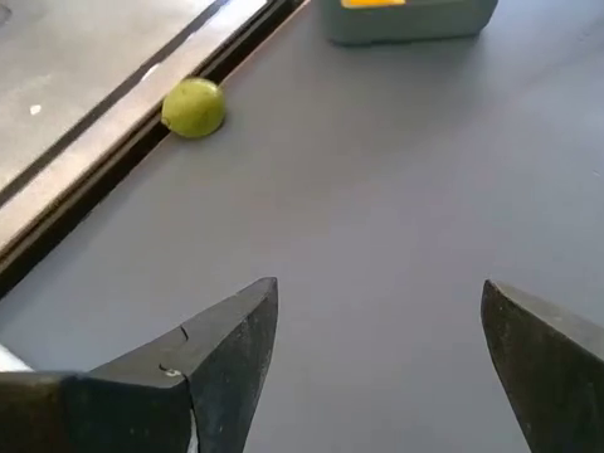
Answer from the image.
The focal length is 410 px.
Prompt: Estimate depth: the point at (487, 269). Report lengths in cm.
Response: 29.3

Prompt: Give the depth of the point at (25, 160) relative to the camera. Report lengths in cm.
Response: 179.0

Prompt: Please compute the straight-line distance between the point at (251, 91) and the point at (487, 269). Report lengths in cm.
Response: 29.2

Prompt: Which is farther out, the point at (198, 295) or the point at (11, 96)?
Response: point at (11, 96)

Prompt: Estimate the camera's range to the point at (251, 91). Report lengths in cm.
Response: 43.1

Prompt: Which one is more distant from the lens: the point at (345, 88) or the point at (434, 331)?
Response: point at (345, 88)

